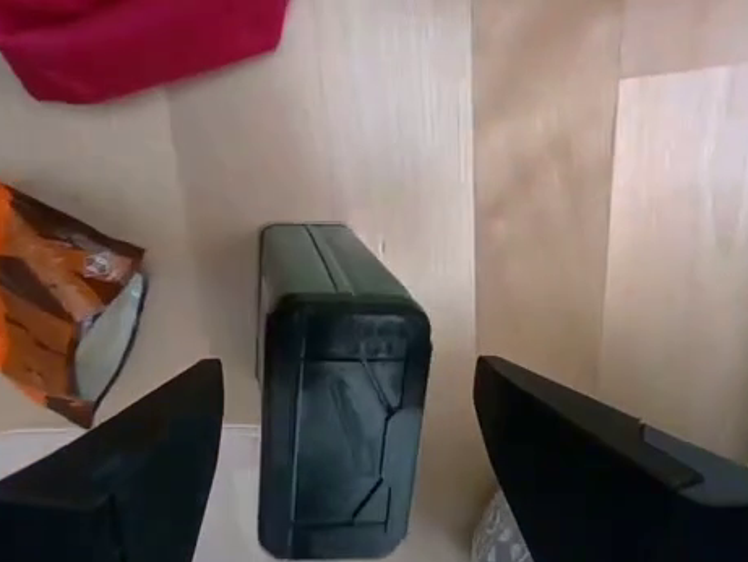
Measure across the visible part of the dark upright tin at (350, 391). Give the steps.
True size ≈ 3.1 cm
Edge pixels: (262, 391), (425, 391)
Size in the image = 425 − 262 = 163 px
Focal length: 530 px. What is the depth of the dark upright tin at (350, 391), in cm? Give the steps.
Distance from the camera = focal length × true size ÷ size in the image = 530 × 3.1 ÷ 163 = 10.1 cm
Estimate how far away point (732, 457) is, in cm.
20.9
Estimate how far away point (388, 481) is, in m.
0.103
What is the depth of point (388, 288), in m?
0.102
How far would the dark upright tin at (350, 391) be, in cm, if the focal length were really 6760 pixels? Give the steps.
Distance from the camera = focal length × true size ÷ size in the image = 6760 × 3.1 ÷ 163 = 128.6 cm
